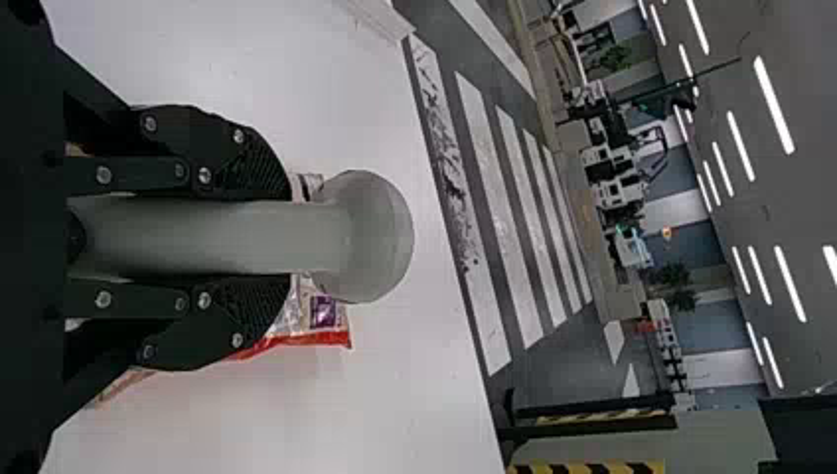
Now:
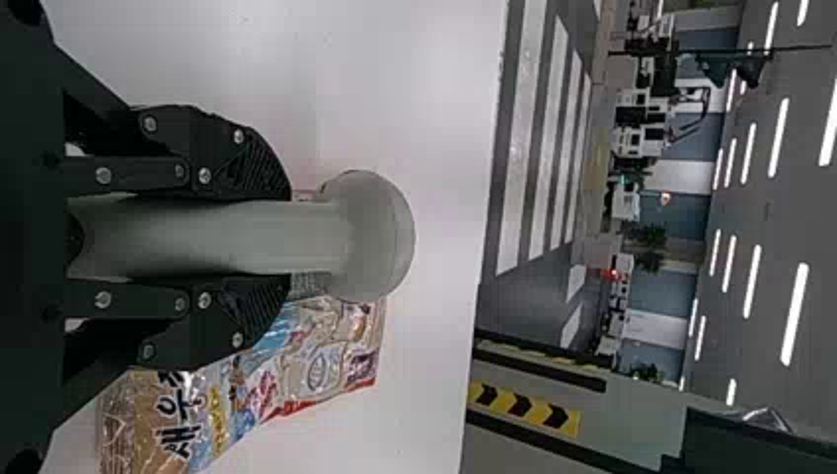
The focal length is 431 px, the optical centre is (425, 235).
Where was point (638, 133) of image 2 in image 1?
[614, 183]
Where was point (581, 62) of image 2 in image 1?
[534, 137]
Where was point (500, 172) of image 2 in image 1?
[492, 248]
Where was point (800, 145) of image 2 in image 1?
[761, 143]
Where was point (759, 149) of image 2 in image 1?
[729, 161]
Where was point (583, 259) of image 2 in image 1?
[612, 315]
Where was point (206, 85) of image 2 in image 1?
[141, 97]
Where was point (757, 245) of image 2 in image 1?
[775, 247]
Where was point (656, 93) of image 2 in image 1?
[615, 145]
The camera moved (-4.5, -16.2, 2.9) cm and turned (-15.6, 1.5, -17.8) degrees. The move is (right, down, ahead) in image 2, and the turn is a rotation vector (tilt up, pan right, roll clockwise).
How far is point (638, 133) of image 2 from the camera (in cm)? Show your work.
In image 1: (614, 183)
Lens distortion: small
With the camera's turn undone = (614, 183) rotated by (15.6, -1.5, 17.8) degrees = (636, 124)
Shift in y = 124 - 133 = -9 px, too small to triangulate
Depth by eye ≈ 822.3 cm
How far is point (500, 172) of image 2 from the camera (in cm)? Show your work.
In image 1: (492, 248)
Lens distortion: small
With the camera's turn undone = (492, 248) rotated by (15.6, -1.5, 17.8) degrees = (493, 150)
Shift in y = 150 - 172 = -22 px
Pixels from centre = 150 - 235 = -85 px
Depth = (focal length × move down - pixels from centre × move ahead) / shift = (431 × (-16.2) - (-85) × 2.9) / (-22) = (-6982.2 - (-246.5)) / (-22) = -6735.7 / (-22) = 306.2 cm
